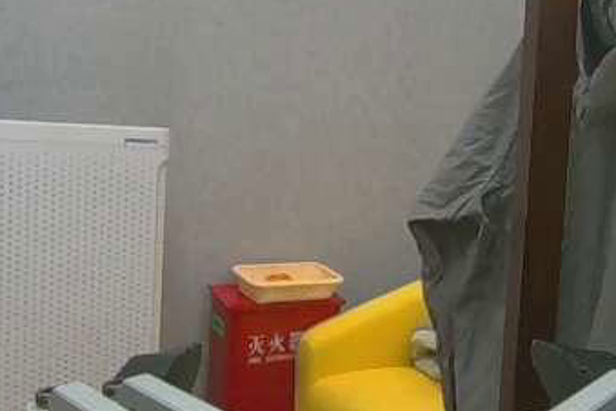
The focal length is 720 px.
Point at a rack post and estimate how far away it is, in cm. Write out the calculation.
Pixel: (520, 326)
Edges: (521, 78), (572, 81)
Apparent span = √((572 - 521)² + (81 - 78)²) = 51 px
Actual span ≈ 4.1 cm
Depth = focal length · actual span / apparent span = 720 · 4.1 / 51 = 57.9 cm
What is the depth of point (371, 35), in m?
2.251
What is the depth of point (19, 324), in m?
1.545
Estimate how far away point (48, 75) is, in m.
1.887
